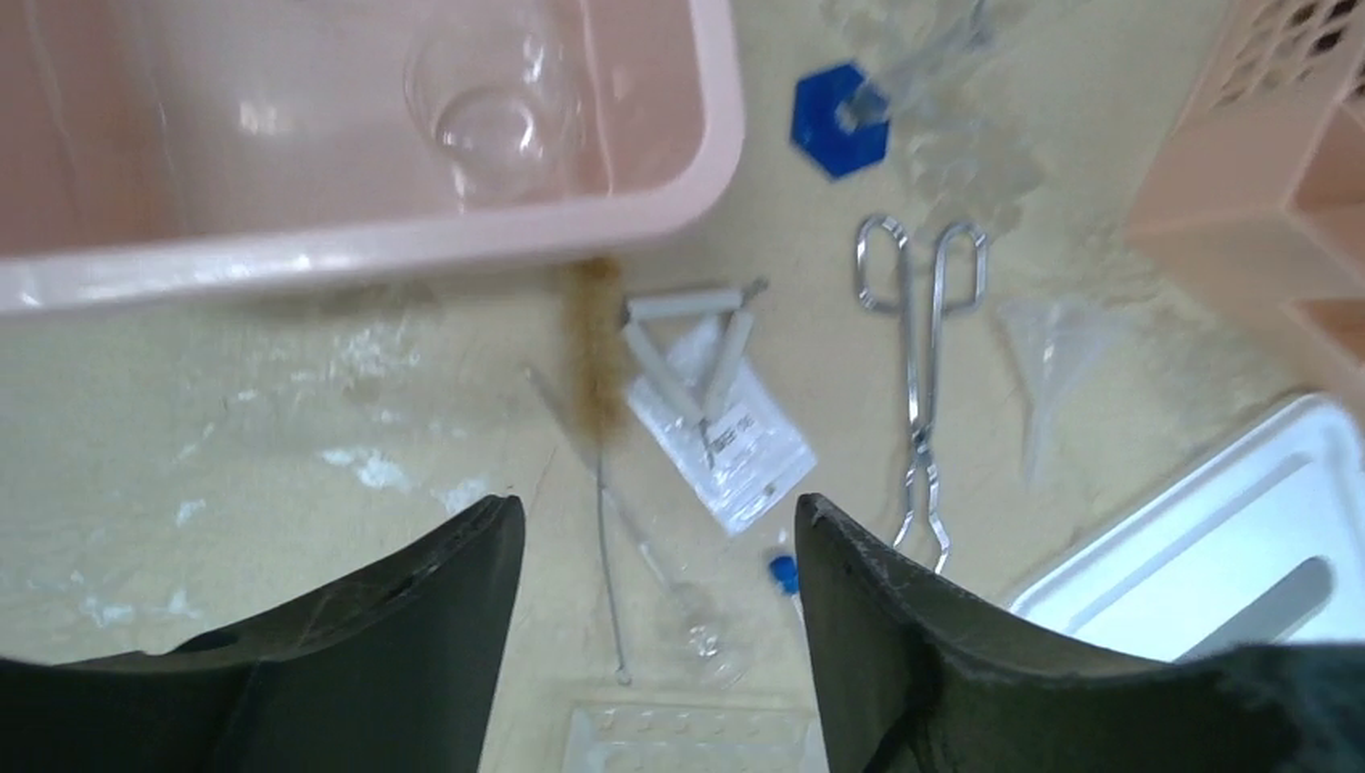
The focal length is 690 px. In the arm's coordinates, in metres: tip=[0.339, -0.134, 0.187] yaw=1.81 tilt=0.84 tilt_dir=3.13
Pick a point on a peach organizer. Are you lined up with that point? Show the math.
Peach organizer: pixel (1248, 210)
Spot straight below the gripper: (569, 436)
Error right in the image: about 0.315 m
Error up in the image: about 0.110 m
Image right, in the arm's axes = (cos(yaw), sin(yaw)) = (cos(1.81), sin(1.81)) = (-0.237, 0.972)
Image up, in the arm's axes = (-sin(yaw), cos(yaw)) = (-0.972, -0.237)
Move = error right * image right + error up * image up = 0.315 * (-0.237, 0.972) + 0.110 * (-0.972, -0.237) = (-0.182, 0.280) m
Target = tip + move = (0.339, -0.134) + (-0.182, 0.280) = (0.157, 0.146) m
Distance to move = sqrt((-0.182)^2 + 0.280^2) = 0.334 m
Lined up (within 0.02 m)? 0.334 >= 0.02, so no
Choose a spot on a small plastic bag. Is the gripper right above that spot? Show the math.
Small plastic bag: pixel (760, 451)
Spot straight below the gripper: (569, 436)
Error right in the image: about 0.094 m
Error up in the image: about -0.008 m
Image right, in the arm's axes = (cos(yaw), sin(yaw)) = (cos(1.81), sin(1.81)) = (-0.237, 0.972)
Image up, in the arm's axes = (-sin(yaw), cos(yaw)) = (-0.972, -0.237)
Move = error right * image right + error up * image up = 0.094 * (-0.237, 0.972) + (-0.008) * (-0.972, -0.237) = (-0.015, 0.093) m
Target = tip + move = (0.339, -0.134) + (-0.015, 0.093) = (0.324, -0.041) m
Distance to move = sqrt((-0.015)^2 + 0.093^2) = 0.094 m
Lined up (within 0.02 m)? 0.094 >= 0.02, so no
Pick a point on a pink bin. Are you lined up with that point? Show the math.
Pink bin: pixel (219, 169)
Spot straight below the gripper: (569, 436)
Error right in the image: about -0.139 m
Error up in the image: about 0.109 m
Image right, in the arm's axes = (cos(yaw), sin(yaw)) = (cos(1.81), sin(1.81)) = (-0.237, 0.972)
Image up, in the arm's axes = (-sin(yaw), cos(yaw)) = (-0.972, -0.237)
Move = error right * image right + error up * image up = -0.139 * (-0.237, 0.972) + 0.109 * (-0.972, -0.237) = (-0.073, -0.161) m
Target = tip + move = (0.339, -0.134) + (-0.073, -0.161) = (0.266, -0.295) m
Distance to move = sqrt((-0.073)^2 + (-0.161)^2) = 0.177 m
Lined up (within 0.02 m)? 0.177 >= 0.02, so no
